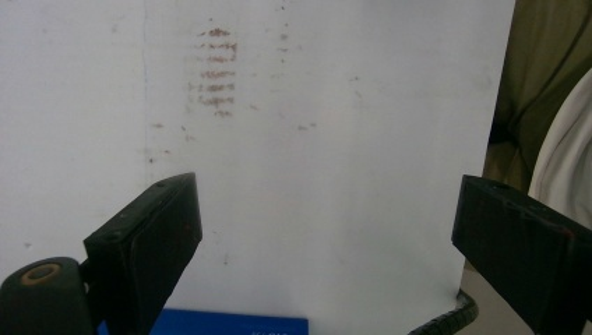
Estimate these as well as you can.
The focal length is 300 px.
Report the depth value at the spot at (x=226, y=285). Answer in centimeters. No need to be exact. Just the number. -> 29
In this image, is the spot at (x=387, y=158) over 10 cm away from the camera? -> yes
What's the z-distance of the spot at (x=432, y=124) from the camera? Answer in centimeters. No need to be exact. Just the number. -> 26
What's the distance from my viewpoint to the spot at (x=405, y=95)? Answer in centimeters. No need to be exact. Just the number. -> 26
